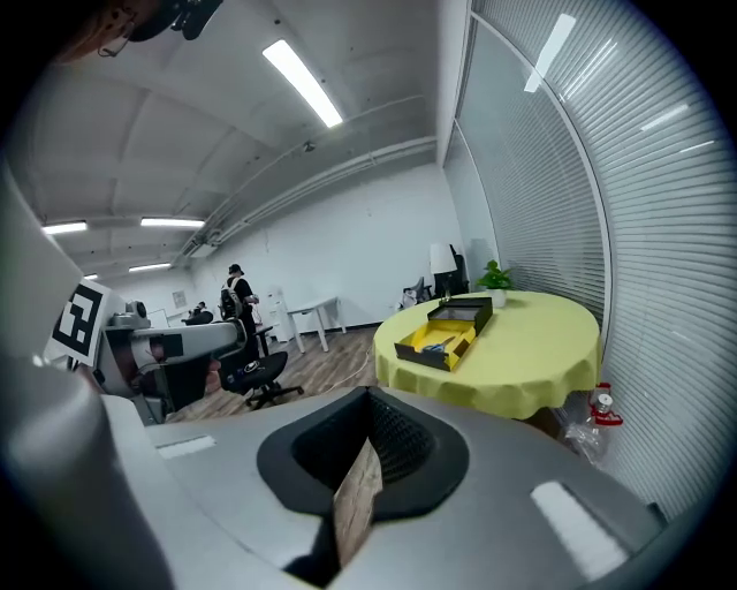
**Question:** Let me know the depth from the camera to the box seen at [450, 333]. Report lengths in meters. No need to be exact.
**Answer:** 0.63 meters.

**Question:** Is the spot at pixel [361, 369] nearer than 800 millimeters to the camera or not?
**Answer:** No.

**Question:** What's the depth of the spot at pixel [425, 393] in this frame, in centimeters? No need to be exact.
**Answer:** 44 centimeters.

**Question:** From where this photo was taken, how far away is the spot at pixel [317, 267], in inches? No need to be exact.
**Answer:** 132 inches.

